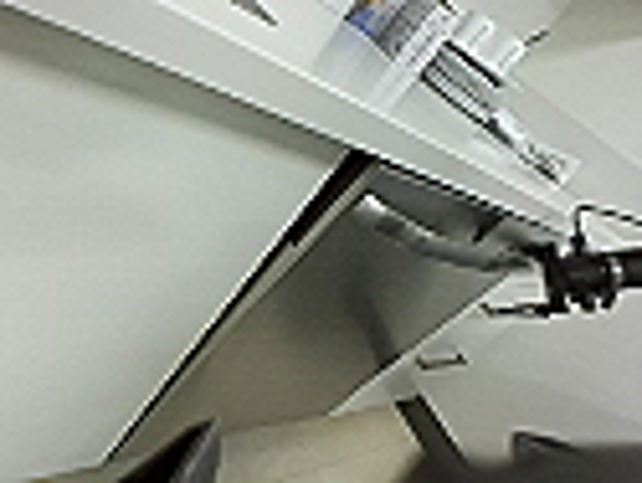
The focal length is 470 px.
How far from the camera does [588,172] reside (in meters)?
1.377

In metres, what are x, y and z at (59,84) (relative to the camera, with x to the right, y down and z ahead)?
(-0.177, -0.106, 0.302)

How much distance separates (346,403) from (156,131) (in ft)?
3.511

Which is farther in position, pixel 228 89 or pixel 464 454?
pixel 464 454

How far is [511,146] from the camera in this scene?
1266mm

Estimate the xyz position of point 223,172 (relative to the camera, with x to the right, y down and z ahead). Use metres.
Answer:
(-0.092, -0.065, 0.433)

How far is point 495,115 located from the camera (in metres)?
1.241

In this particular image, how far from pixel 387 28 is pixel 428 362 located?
0.874m

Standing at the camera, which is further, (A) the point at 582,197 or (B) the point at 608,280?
(A) the point at 582,197

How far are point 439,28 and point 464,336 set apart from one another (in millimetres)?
774

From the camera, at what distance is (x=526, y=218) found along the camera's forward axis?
31.79 inches

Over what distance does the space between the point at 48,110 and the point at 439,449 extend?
1570 mm

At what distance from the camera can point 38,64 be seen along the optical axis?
0.941 ft

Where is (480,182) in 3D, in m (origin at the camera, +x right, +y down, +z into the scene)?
(0.201, -0.075, 0.613)

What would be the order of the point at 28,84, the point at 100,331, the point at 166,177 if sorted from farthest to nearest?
the point at 100,331 → the point at 166,177 → the point at 28,84

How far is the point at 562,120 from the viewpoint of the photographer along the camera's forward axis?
142.4cm

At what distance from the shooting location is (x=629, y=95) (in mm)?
1347

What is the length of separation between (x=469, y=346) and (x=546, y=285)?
2.212ft

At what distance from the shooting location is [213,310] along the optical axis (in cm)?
61.5

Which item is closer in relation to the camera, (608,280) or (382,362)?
(608,280)

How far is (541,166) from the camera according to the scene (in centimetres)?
130.6

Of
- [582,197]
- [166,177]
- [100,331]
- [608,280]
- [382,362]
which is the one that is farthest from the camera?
[582,197]

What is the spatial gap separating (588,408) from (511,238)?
782 millimetres
